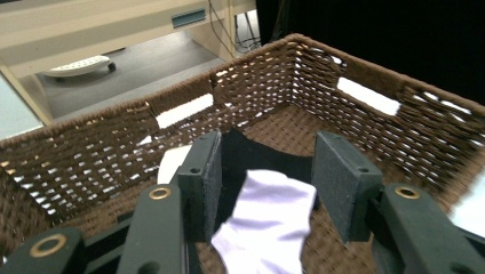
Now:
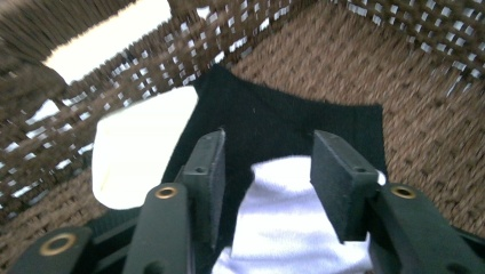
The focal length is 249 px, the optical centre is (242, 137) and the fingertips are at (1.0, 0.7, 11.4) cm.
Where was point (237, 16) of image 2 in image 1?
[244, 108]
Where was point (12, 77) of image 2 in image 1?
[143, 121]
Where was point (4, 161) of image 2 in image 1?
[117, 163]
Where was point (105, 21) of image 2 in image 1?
[185, 103]
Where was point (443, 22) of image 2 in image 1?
[348, 119]
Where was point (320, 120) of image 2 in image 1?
[286, 161]
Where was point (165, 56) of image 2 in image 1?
[206, 122]
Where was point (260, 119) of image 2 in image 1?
[252, 154]
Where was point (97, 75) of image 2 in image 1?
[173, 127]
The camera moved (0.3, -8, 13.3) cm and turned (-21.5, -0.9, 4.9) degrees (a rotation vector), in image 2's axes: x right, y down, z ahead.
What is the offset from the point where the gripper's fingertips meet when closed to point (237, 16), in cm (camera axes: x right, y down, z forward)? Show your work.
Same point in image 1: (244, 108)
Lens distortion: small
Without the rotation = (244, 108) rotated by (21.5, 0.9, -4.9) degrees = (241, 4)
Parallax in y = 4 − 16 = -12 px
Pixels from centre = 4 − 137 = -133 px
Depth = (focal length × move down − pixels from centre × move ahead) ÷ parallax = (249 × (-8) − (-133) × 13.3) ÷ (-12) = (-1992 − (-1768.9)) ÷ (-12) = -223.1 ÷ (-12) = 18.6 cm
Right of the camera = (x − centre x) × depth ÷ focal length = (237 − 242) × 18.6 ÷ 249 = -0.4 cm
Down from the camera = (y − centre y) × depth ÷ focal length = (16 − 137) × 18.6 ÷ 249 = -9.0 cm
From the fingertips = (right, down, depth) − fingertips = (-0.4, -9.0, 18.6) − (1.0, 0.7, 11.4) = (-1.4, -9.7, 7.2) cm
Is that point where the fingertips would close? no
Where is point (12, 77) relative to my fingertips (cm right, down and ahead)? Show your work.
Same point in image 1: (143, 121)
Lens distortion: small
Without the rotation = (143, 121) rotated by (21.5, 0.9, -4.9) degrees = (133, 30)
Parallax in x = 133 − 12 = 121 px
Pixels from centre = 133 − 242 = -109 px
Depth = (focal length × move right − pixels from centre × move ahead) ÷ parallax = (249 × 0.3 − (-109) × 13.3) ÷ 121 = (74.7 − (-1449.7)) ÷ 121 = 1524.4 ÷ 121 = 12.6 cm
Right of the camera ≈ -11.8 cm
Down from the camera ≈ -3.1 cm
From the fingertips = (right, down, depth) − fingertips = (-11.8, -3.1, 12.6) − (1.0, 0.7, 11.4) = (-12.8, -3.8, 1.2) cm
Is that point where the fingertips would close? no
